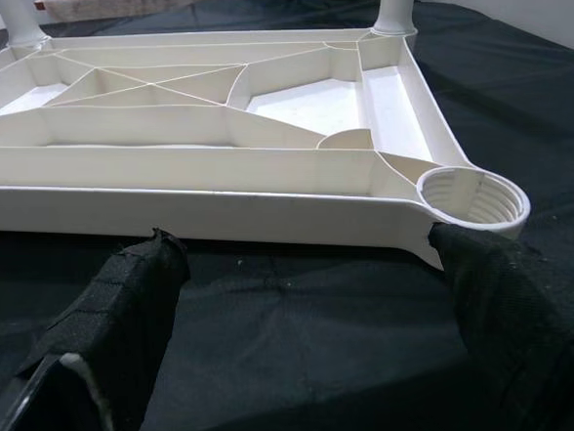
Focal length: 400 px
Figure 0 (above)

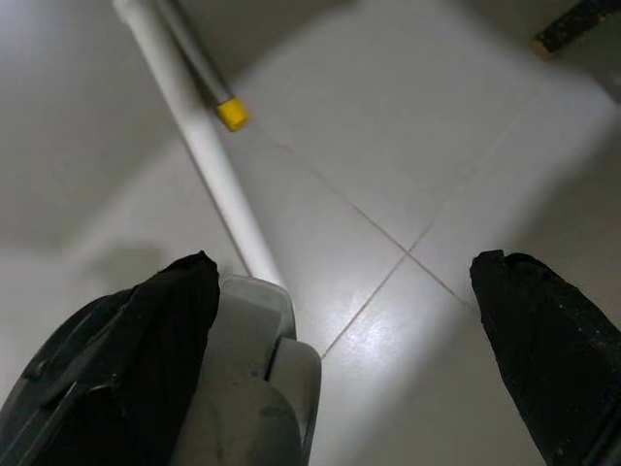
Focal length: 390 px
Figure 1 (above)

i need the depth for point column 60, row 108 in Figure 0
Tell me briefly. It's about 14.3 inches away.
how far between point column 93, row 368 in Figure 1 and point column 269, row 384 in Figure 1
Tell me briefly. The distance is about 2.0 inches.
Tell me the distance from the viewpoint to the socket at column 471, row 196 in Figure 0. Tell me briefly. It's about 9.2 inches away.
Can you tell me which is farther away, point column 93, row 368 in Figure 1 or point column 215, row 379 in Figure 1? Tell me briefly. Point column 215, row 379 in Figure 1 is farther.
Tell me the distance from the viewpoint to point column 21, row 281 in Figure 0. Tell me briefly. Roughly 9.0 inches.
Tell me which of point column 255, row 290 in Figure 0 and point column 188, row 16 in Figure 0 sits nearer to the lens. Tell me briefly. point column 255, row 290 in Figure 0
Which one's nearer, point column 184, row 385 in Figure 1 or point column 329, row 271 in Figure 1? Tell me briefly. The closer one is point column 184, row 385 in Figure 1.
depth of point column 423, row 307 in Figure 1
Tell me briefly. I'd estimate 21.7 inches.
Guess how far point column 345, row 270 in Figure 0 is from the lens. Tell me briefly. It's roughly 8.8 inches from the lens.
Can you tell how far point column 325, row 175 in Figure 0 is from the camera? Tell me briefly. Looks like 10.6 inches.
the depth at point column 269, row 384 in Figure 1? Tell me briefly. Point column 269, row 384 in Figure 1 sits about 4.1 inches away.
